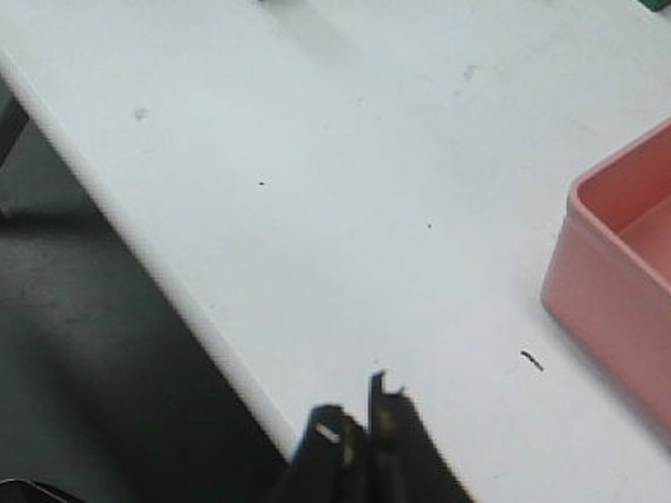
| distance camera to the point at (473,334) | 0.469 meters |
| the point at (207,59) depth (from camera) | 0.566 meters |
| distance between the point at (627,377) and the point at (98,65) | 0.379 meters |
| nearest pick (the point at (98,65), the point at (654,324)) | The point at (654,324) |
| nearer to lens (the point at (115,65) / the point at (283,425)) | The point at (283,425) |
